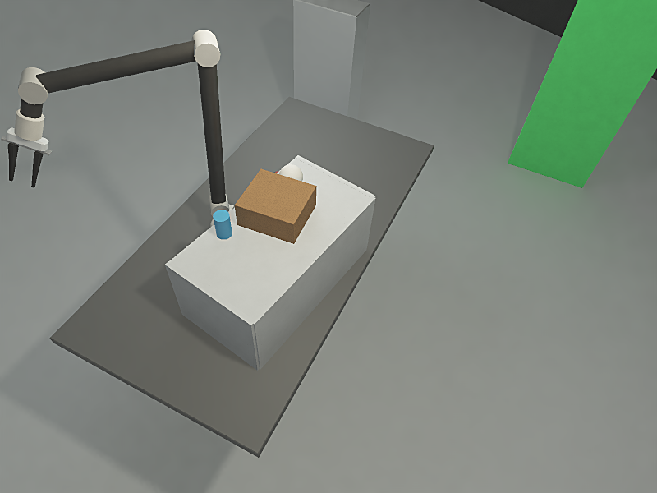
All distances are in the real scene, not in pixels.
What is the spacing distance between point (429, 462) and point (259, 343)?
3.421 feet

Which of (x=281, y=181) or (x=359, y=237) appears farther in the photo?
(x=359, y=237)

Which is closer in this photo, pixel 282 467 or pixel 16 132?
pixel 16 132

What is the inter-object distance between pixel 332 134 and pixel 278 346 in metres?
0.940

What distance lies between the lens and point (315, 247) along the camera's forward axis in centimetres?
123.4

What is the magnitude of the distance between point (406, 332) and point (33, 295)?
67.30 inches

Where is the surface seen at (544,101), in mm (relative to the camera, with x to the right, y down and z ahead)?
(1159, -779, 2611)

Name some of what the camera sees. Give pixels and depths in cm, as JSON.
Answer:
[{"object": "cylinder", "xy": [222, 224], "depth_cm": 119.3}, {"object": "box", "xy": [276, 205], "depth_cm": 121.6}]

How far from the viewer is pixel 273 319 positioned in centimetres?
116.8

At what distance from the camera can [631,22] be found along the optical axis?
2.188 m

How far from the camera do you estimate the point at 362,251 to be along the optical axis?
150.5 centimetres

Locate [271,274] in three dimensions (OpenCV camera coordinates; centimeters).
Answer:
(-13.8, 6.8, 117.4)

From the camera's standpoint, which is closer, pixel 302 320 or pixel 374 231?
pixel 302 320

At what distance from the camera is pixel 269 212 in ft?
3.938

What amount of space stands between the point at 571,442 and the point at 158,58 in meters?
1.970

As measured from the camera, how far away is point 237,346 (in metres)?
1.233

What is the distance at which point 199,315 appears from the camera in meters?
1.268

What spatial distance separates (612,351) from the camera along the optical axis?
218.1 centimetres
